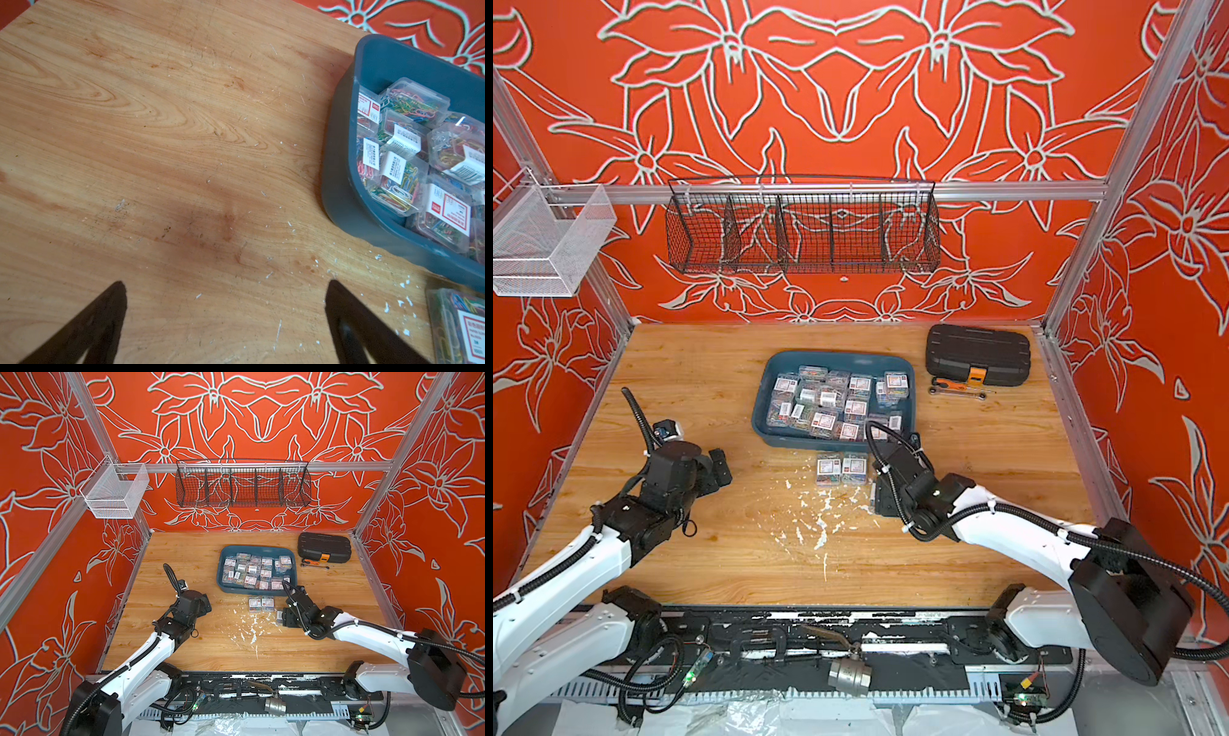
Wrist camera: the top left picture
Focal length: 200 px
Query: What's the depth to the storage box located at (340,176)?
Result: 18.0 cm
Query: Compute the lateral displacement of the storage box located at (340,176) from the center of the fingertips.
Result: right by 10.2 cm
